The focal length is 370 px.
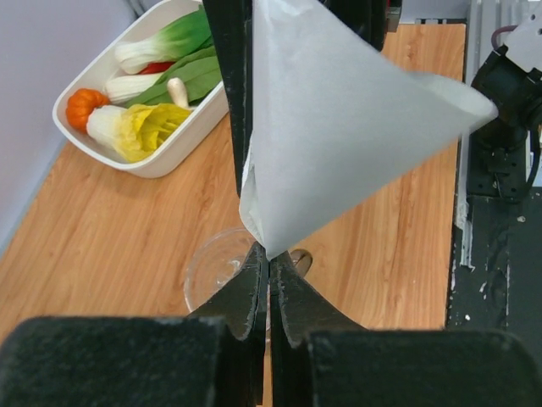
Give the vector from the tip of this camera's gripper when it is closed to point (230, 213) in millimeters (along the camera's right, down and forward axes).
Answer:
(-62, -4, 421)

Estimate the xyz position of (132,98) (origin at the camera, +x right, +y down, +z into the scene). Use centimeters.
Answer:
(-25.8, -19.5, 68.2)

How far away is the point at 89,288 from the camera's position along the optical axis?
564mm

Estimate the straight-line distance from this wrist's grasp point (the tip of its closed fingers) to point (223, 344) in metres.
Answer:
0.11

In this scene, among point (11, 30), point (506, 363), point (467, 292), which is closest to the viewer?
point (506, 363)

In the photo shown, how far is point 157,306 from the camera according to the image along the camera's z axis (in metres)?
0.53

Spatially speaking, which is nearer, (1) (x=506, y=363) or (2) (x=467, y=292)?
(1) (x=506, y=363)

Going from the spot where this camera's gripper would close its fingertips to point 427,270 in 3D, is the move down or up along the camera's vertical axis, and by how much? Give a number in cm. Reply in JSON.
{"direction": "down", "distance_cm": 6.7}

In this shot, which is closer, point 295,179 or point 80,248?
point 295,179

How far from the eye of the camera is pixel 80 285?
1.871 feet

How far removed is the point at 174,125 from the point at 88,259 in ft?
0.84

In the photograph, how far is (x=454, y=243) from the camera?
1.580 ft

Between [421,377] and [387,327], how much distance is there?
0.46 m

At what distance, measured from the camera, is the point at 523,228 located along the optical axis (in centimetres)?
46.1

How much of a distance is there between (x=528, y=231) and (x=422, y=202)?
0.13 metres

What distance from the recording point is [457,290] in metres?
0.45

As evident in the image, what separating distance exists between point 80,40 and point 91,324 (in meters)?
0.89

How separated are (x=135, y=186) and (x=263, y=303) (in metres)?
0.59

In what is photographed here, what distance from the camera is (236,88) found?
0.428 feet

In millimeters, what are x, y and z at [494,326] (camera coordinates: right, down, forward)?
(261, 143, 422)

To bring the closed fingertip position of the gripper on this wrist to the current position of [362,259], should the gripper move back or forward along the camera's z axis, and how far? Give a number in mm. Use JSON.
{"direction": "forward", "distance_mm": 345}

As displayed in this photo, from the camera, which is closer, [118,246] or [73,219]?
[118,246]

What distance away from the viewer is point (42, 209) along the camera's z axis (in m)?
0.66

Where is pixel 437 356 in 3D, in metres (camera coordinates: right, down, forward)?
(0.014, 0.013, 0.031)

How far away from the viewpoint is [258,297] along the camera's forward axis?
0.09 meters

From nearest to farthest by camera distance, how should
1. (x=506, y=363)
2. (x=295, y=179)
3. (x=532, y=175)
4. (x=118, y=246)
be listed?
(x=506, y=363)
(x=295, y=179)
(x=532, y=175)
(x=118, y=246)

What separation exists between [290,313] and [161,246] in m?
0.52
